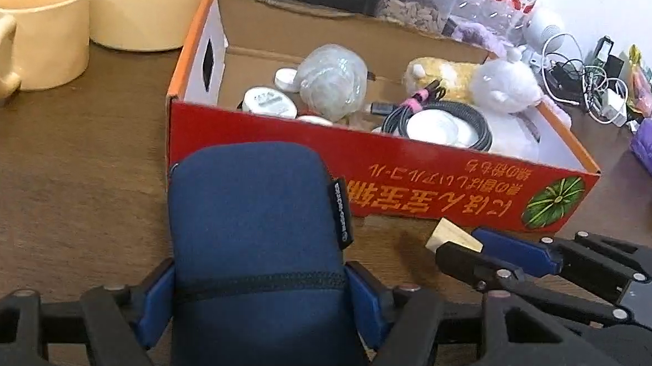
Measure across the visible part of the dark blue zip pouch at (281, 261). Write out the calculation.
True size ≈ 5.9 cm
Edge pixels: (172, 263), (344, 261)
Apparent size = sqrt((344 - 172)^2 + (263 - 261)^2) = 172 px
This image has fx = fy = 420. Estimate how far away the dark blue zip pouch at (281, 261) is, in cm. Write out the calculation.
Depth = focal length * true size / apparent size = 420 * 5.9 / 172 = 14.4 cm
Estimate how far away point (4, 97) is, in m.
0.29
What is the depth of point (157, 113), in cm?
32.4
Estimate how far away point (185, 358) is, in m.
0.12
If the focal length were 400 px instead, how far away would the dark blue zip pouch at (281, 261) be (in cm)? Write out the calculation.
Depth = focal length * true size / apparent size = 400 * 5.9 / 172 = 13.7 cm
